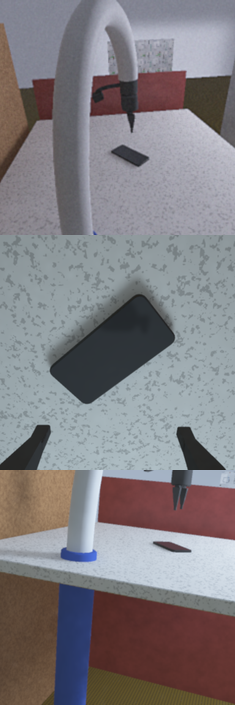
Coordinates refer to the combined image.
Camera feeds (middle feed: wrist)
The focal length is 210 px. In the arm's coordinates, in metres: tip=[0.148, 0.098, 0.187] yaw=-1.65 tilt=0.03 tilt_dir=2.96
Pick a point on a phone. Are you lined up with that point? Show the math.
Phone: at (113, 350)
Going straight down, the gripper lands at: (116, 358)
Error right in the image ≈ -0.003 m
Error up in the image ≈ 0.012 m
Image right, in the arm's axes = (cos(yaw), sin(yaw)) = (cos(-1.65), sin(-1.65)) = (-0.079, -0.997)
Image up, in the arm's axes = (-sin(yaw), cos(yaw)) = (0.997, -0.079)
Move = error right × image right + error up × image up = -0.003 × (-0.079, -0.997) + 0.012 × (0.997, -0.079) = (0.012, 0.002) m
Goal = tip + move = (0.148, 0.098) + (0.012, 0.002) = (0.160, 0.100) m
Length of the move = √(0.012² + 0.002²) = 0.012 m
Lined up (within 0.02 m)? 0.012 < 0.02, so yes
